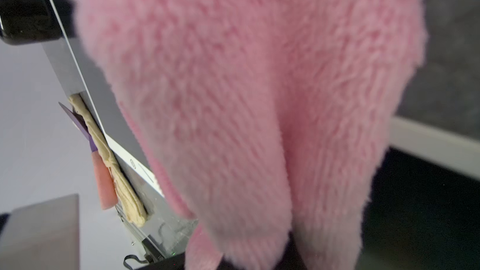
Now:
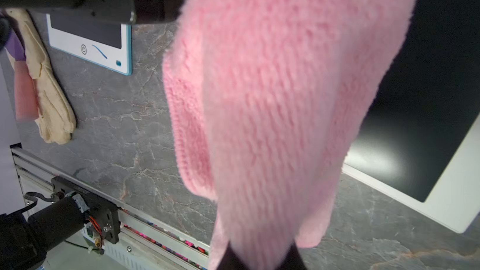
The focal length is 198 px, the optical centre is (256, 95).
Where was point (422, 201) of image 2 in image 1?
out of view
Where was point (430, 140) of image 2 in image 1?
out of view
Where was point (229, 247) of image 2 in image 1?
moved
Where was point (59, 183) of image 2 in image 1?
[146, 248]
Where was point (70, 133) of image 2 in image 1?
[144, 220]
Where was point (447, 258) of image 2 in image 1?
out of view
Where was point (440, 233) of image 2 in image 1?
out of view
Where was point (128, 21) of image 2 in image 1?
moved
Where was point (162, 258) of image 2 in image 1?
out of view
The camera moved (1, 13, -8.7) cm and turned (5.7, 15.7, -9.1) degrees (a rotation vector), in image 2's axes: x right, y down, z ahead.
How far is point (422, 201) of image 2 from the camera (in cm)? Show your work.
Same point in image 1: out of view, so can't triangulate
Depth by eye ≈ 14.4 cm
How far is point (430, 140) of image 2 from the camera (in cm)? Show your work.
Same point in image 1: out of view, so can't triangulate
Depth by eye ≈ 13.5 cm
